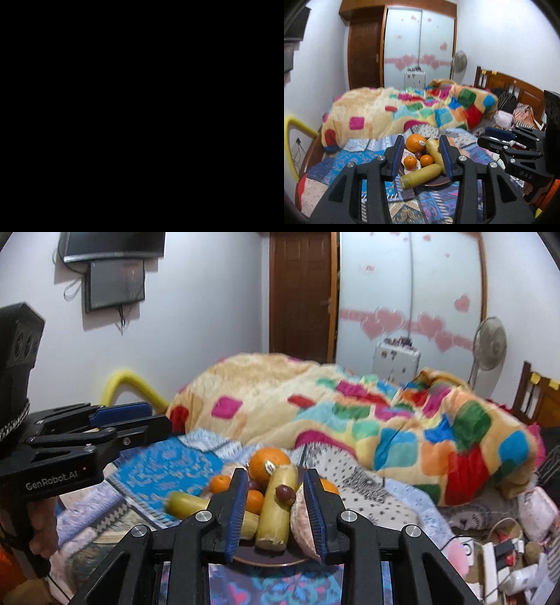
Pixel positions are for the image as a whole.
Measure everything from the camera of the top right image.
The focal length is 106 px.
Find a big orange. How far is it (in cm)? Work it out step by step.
Pixel: (416, 143)
Edge pixels: (414, 153), (416, 133)
Apparent size = sqrt((416 - 414)^2 + (153 - 133)^2) = 20 px
Real size ≈ 6.0 cm
Distance = focal length * real size / apparent size = 106 * 6.0 / 20 = 31.8 cm
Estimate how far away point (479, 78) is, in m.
1.496
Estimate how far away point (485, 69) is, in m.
1.358
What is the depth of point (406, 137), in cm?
46.1
